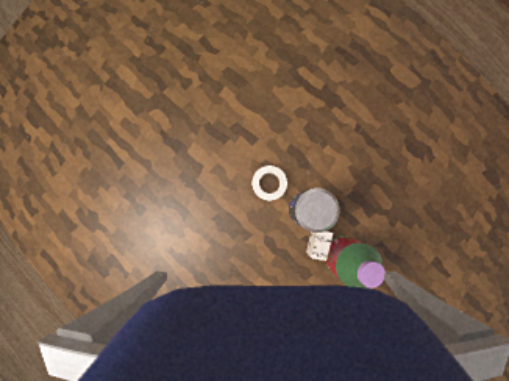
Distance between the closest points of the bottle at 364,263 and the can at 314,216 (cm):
3.8 cm
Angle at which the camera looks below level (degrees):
87°
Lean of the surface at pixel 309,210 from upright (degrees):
90°
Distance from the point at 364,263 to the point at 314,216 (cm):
8.0 cm
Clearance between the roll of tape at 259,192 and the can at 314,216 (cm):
1.6 cm
